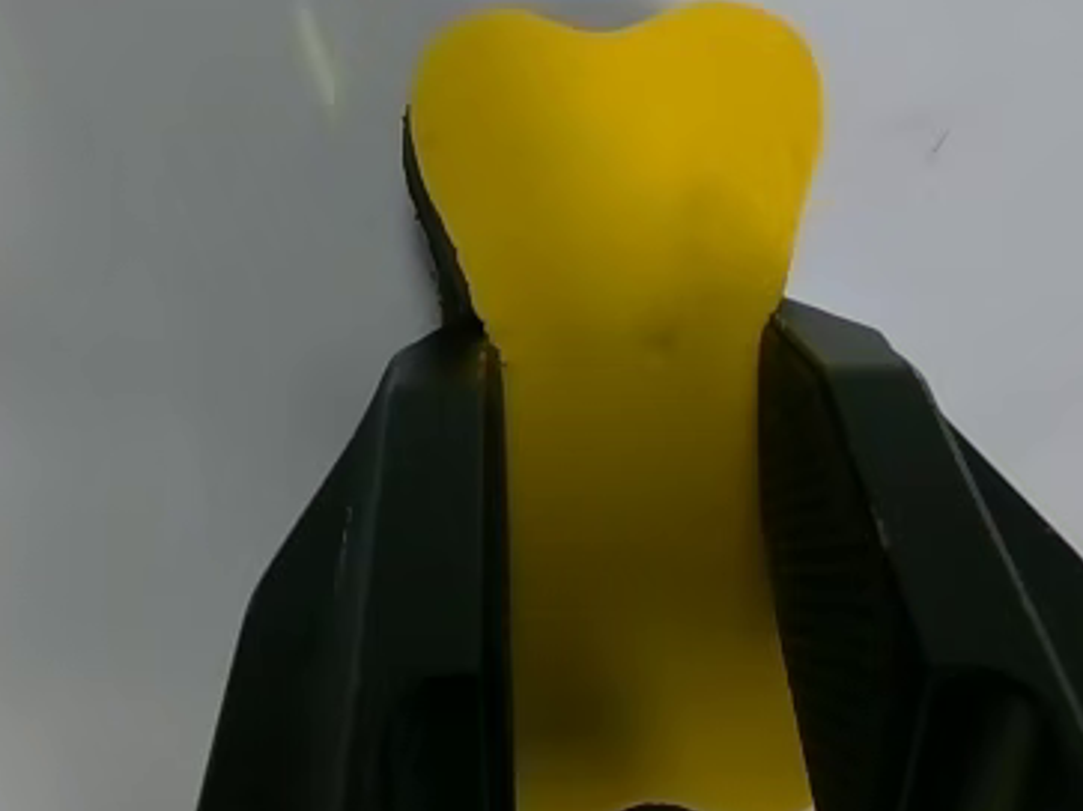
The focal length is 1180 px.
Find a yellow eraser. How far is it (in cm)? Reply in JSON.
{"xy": [616, 180], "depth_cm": 9.0}
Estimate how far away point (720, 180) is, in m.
0.091
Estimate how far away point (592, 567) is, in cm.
8.9
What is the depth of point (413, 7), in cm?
12.7
